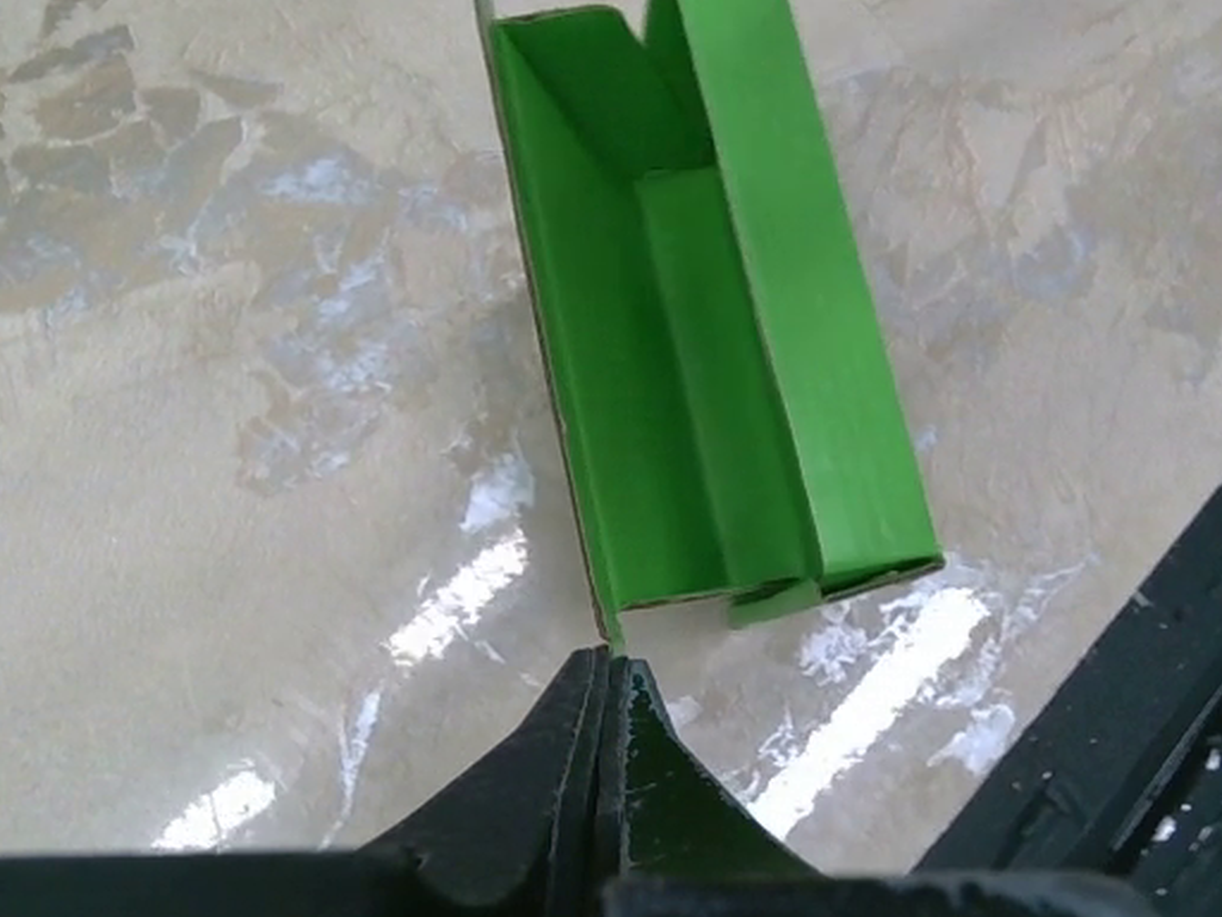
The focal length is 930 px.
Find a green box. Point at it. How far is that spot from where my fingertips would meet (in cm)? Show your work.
Where the fingertips would meet: at (610, 675), depth ≈ 14.8 cm
Green box: at (724, 392), depth ≈ 22.9 cm
Ahead = object depth − fingertip depth = 22.9 − 14.8 = 8.1 cm
Right of the fingertips ≈ 2.3 cm
Down from the fingertips ≈ -5.6 cm
Total distance = √(ahead² + right² + down²) = √(8.1² + 2.3² + (-5.6)²) = 10.1 cm
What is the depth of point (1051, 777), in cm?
24.1
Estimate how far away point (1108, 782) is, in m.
0.243
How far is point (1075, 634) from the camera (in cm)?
25.2
